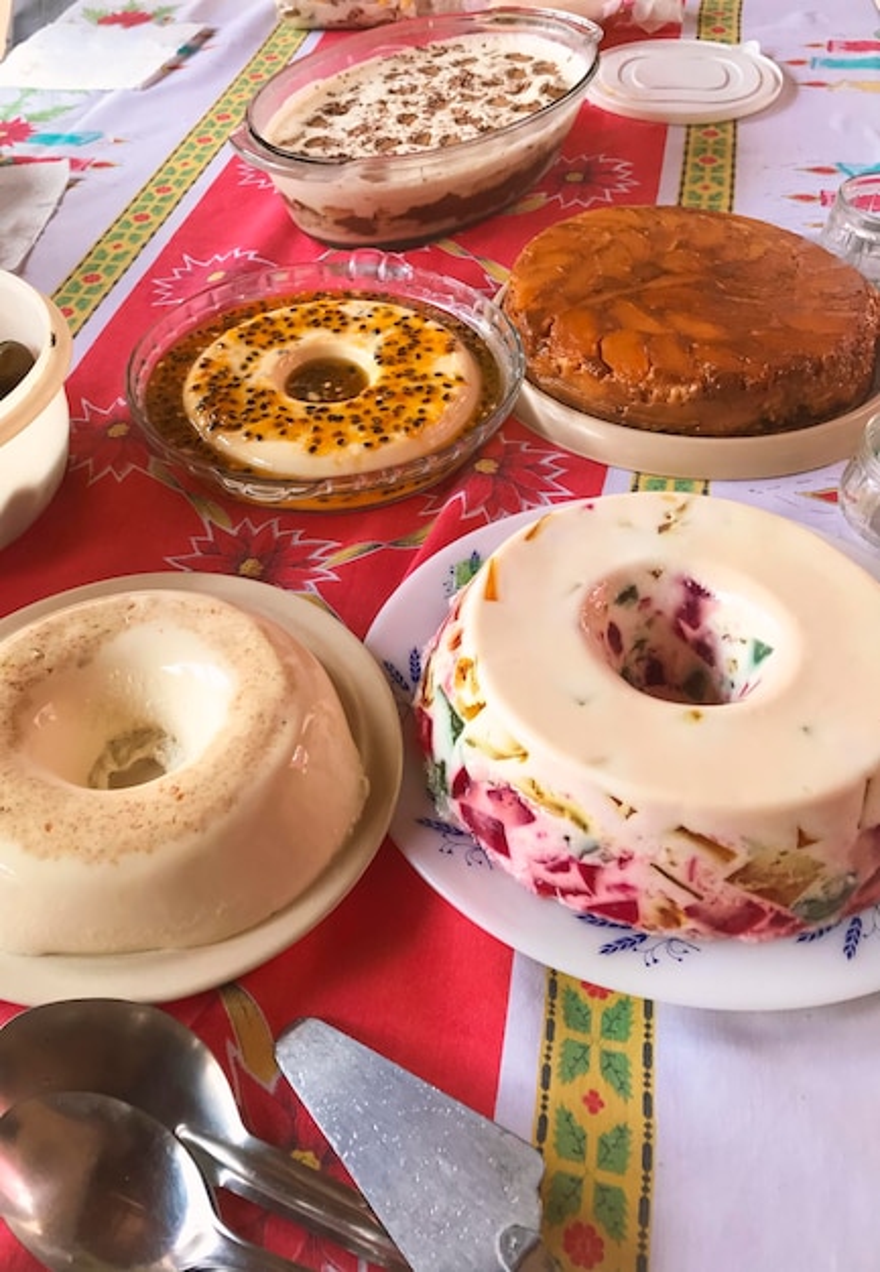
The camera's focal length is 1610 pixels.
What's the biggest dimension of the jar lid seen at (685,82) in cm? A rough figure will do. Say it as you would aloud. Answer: sixteen centimetres
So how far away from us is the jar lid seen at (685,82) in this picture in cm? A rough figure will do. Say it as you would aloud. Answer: one hundred thirty-six centimetres
